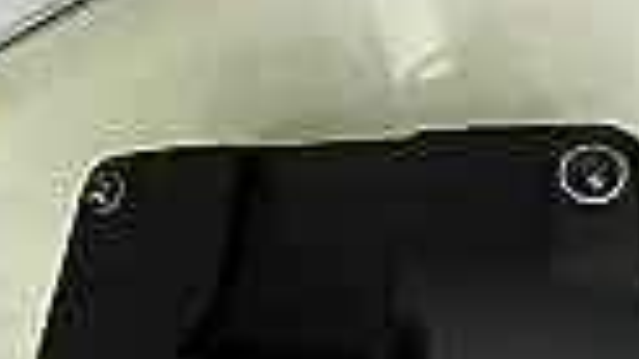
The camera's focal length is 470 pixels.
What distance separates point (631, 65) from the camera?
Around 66.9 cm.
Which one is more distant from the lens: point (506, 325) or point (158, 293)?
Point (158, 293).
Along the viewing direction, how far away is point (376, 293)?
Around 45.6 cm.
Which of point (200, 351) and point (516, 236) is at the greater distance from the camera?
Point (200, 351).
